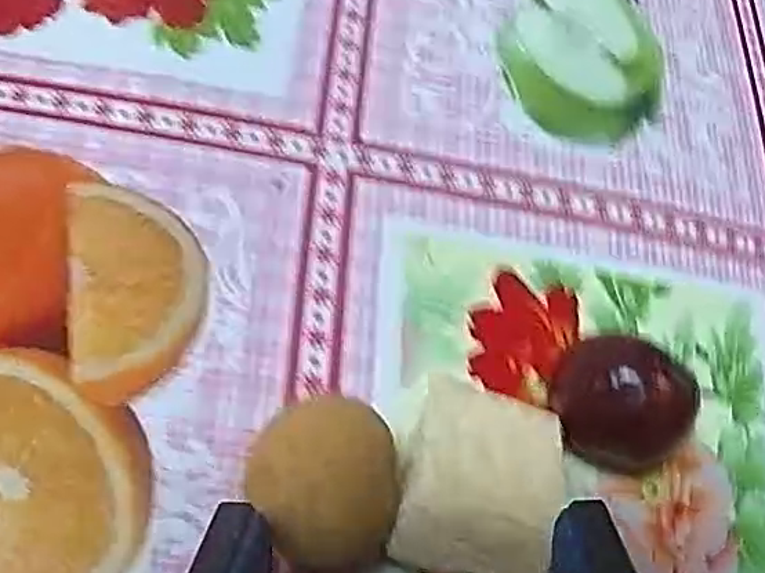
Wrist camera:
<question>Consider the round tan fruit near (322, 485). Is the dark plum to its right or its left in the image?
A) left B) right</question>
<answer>B) right</answer>
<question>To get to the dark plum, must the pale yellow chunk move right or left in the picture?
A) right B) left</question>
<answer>A) right</answer>
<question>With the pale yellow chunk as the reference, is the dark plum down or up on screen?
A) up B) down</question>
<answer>A) up</answer>
